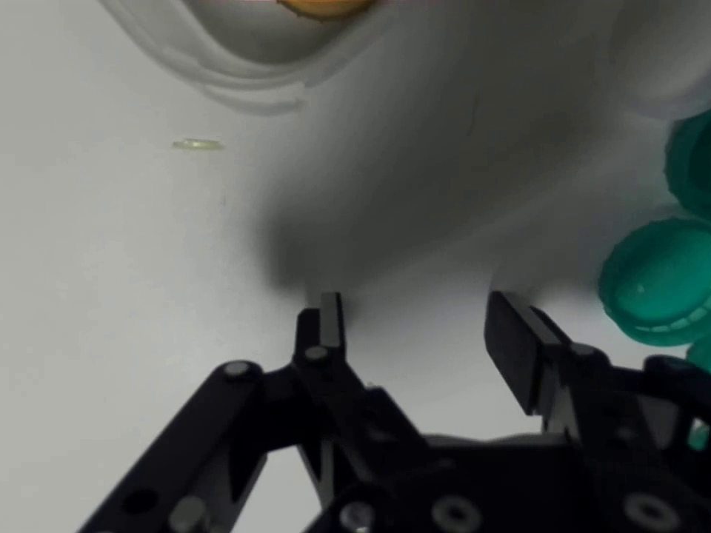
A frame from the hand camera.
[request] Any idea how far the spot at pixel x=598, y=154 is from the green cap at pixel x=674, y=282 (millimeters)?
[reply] 46mm.
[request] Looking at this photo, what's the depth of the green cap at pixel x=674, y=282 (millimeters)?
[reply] 161mm.
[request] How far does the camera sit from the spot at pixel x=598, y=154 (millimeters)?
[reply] 154mm.
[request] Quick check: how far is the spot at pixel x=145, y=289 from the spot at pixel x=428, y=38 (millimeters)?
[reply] 115mm.
